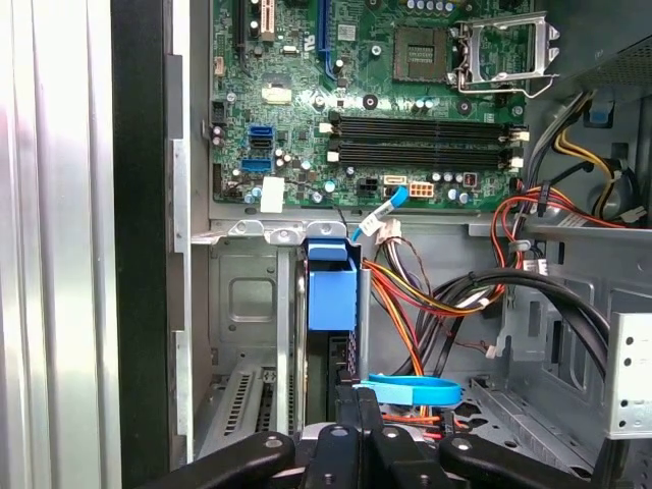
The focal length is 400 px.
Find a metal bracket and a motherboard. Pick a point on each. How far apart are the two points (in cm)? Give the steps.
Metal bracket: pixel (470, 36), depth ≈ 31.2 cm
Motherboard: pixel (336, 99), depth ≈ 31.1 cm
Difference in the image plane ≈ 11.6 cm
Depth difference = 31.2 − 31.1 = 0.1 cm
Straight-line distance = √(difference in the image plane² + depth difference²) = √(11.6² + 0.1²) = 11.6 cm
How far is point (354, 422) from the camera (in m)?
0.126
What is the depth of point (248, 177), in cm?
30.8
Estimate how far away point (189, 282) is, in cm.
16.5
